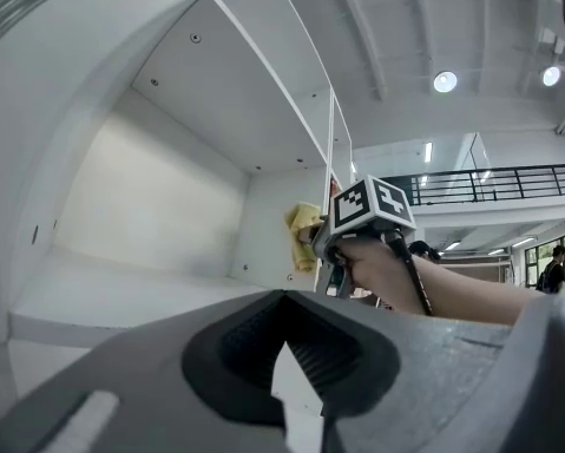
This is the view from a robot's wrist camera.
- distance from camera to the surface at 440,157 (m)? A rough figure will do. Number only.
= 3.2
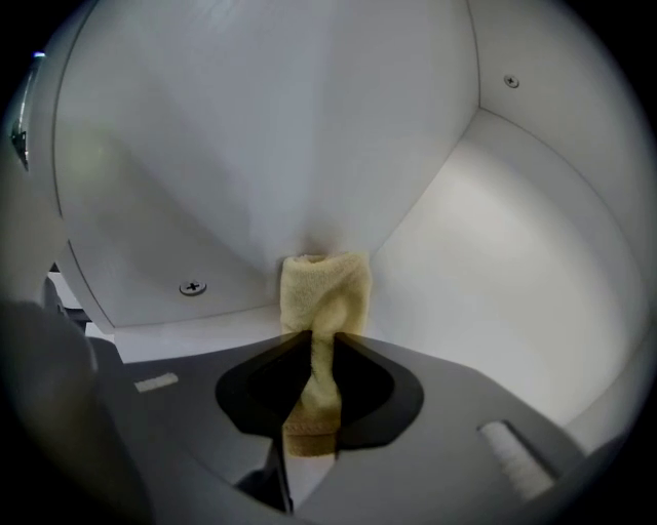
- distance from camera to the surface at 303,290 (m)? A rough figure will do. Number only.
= 0.1
